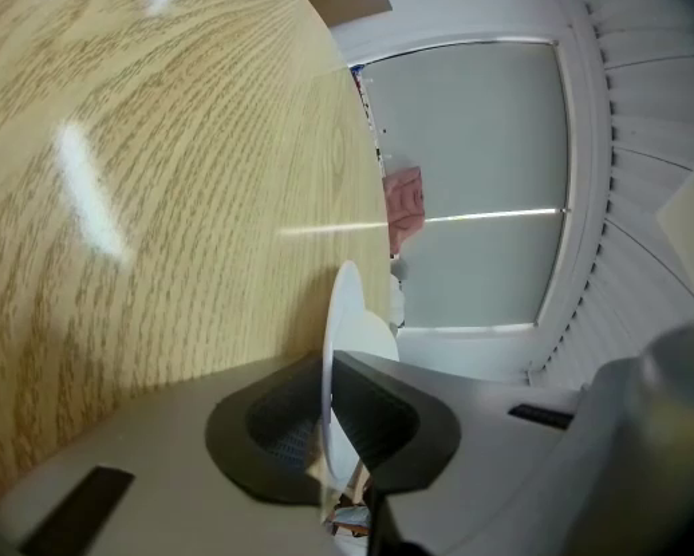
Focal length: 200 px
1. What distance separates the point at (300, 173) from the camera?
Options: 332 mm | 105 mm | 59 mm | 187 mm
105 mm
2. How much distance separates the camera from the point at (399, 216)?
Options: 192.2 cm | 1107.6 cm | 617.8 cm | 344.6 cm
192.2 cm
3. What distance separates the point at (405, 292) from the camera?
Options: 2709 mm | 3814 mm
2709 mm
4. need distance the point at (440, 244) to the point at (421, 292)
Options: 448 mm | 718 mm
718 mm
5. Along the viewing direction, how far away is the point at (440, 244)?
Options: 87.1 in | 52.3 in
87.1 in
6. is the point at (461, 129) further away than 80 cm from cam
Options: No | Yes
Yes
